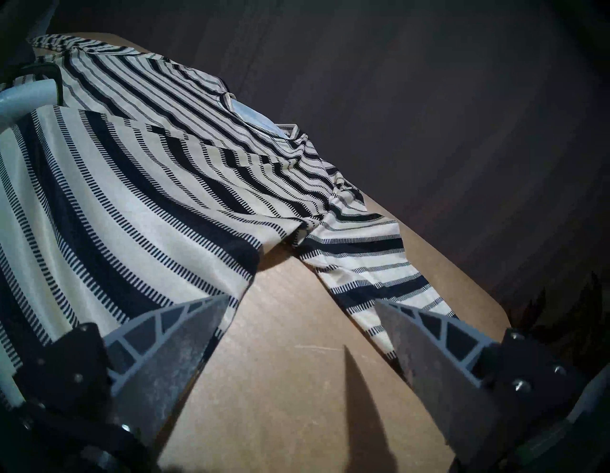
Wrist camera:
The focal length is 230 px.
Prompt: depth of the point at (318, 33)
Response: Roughly 80.8 cm from the viewpoint.

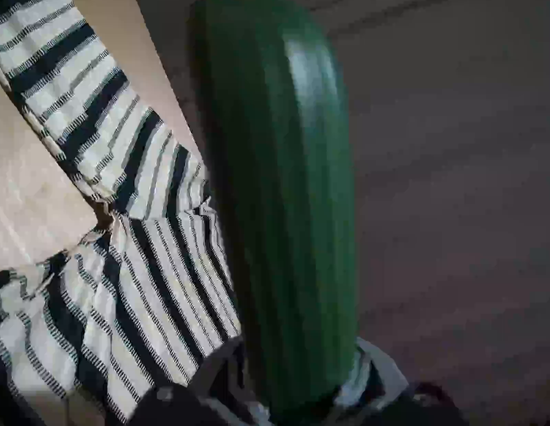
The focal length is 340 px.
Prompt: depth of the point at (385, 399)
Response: Roughly 7.3 cm from the viewpoint.

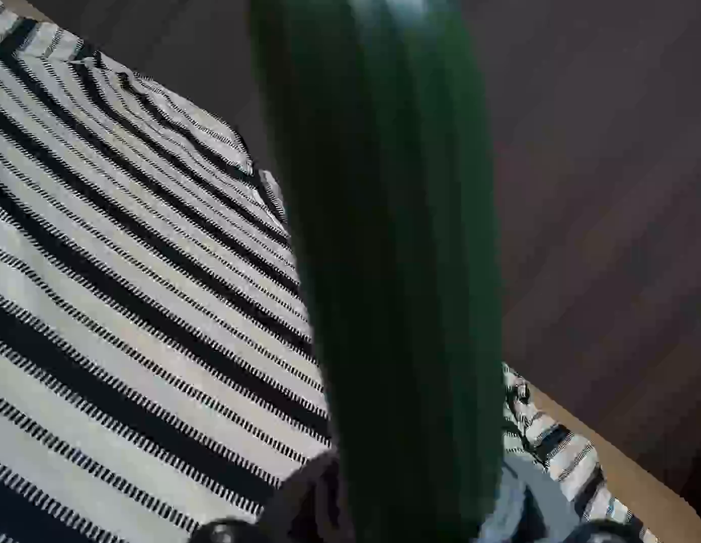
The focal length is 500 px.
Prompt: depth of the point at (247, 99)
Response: Roughly 102.7 cm from the viewpoint.

